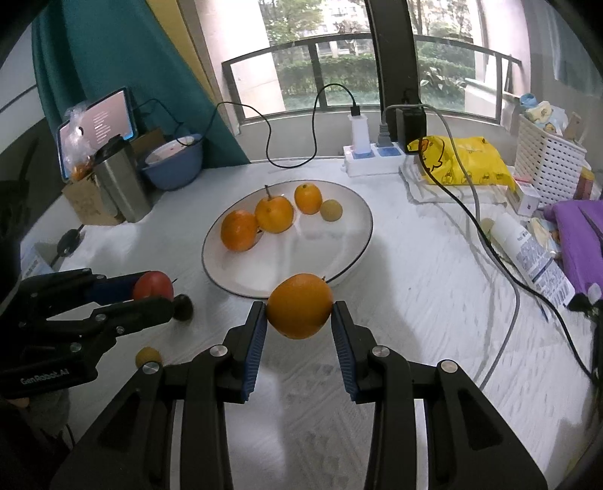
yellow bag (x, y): (463,160)
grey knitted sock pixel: Not in this picture
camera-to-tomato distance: 131 mm
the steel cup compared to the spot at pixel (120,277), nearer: The spot at pixel (120,277)
